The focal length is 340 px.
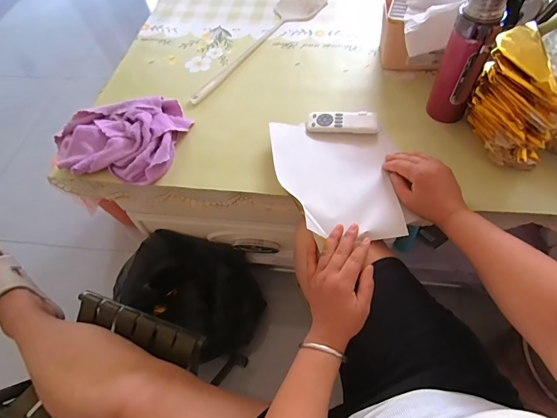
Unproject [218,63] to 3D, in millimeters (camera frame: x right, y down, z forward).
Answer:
(-129, -319, 754)

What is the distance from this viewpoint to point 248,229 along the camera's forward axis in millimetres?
774

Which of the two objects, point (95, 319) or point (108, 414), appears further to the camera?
point (95, 319)

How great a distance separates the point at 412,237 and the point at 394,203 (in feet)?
1.19

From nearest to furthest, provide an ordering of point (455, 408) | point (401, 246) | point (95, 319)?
point (455, 408) < point (95, 319) < point (401, 246)

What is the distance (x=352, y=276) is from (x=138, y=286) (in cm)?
56.7

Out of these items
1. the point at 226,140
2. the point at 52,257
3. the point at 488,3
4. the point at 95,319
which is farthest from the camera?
the point at 52,257

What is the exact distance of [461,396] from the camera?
38.8 centimetres

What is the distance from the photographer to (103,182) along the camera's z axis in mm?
639

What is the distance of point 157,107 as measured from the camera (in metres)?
0.66

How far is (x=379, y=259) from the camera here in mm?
486

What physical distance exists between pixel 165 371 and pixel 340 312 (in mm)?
322

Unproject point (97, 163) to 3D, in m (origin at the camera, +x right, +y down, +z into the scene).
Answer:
(-0.305, -0.079, 0.608)

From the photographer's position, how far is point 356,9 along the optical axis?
2.614ft

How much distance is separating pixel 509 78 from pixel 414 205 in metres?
0.23

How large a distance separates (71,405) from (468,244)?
0.64 m

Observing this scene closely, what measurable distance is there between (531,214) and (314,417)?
43.8cm

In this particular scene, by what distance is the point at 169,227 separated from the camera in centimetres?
82.0

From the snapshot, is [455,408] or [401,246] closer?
[455,408]

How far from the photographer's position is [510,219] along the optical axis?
0.53m

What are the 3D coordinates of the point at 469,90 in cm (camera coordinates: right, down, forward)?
(30.7, -19.1, 51.7)

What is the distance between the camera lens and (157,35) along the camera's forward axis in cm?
83.6

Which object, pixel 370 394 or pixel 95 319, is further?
pixel 95 319
